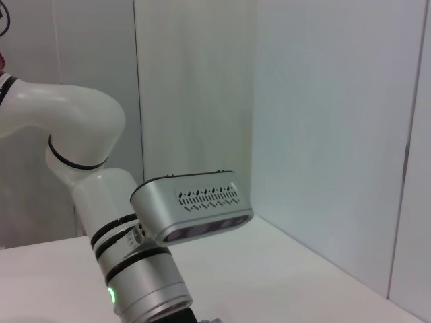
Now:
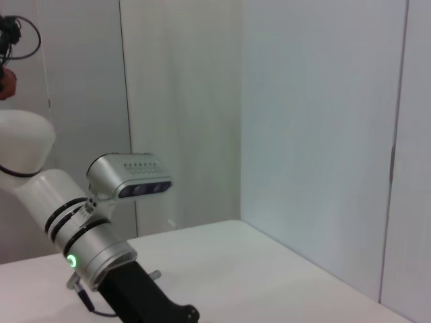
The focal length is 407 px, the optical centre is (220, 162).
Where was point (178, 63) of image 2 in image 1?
[190, 51]
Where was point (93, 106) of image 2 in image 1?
[105, 93]
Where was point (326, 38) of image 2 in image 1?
[343, 29]
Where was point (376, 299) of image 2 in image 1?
[385, 295]
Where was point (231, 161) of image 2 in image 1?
[242, 152]
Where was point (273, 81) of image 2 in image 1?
[286, 72]
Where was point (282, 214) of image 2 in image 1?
[291, 207]
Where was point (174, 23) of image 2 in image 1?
[188, 10]
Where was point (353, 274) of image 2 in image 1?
[361, 269]
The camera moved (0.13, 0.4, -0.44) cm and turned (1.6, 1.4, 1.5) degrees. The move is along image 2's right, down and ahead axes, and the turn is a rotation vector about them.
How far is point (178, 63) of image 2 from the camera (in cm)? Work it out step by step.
In image 1: (190, 51)
Lens distortion: small
With the camera's turn undone = (190, 51) rotated by (-1.6, -1.4, -1.5) degrees = (177, 64)
Disparity in x = 177 - 178 = -1 px, too small to triangulate
Estimated depth ~ 144.5 cm
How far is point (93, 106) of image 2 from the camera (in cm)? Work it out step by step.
In image 1: (105, 93)
Lens distortion: small
With the camera's turn undone = (105, 93) rotated by (-1.6, -1.4, -1.5) degrees = (93, 107)
Disparity in y = 107 - 106 = 1 px, too small to triangulate
Estimated depth ~ 176.7 cm
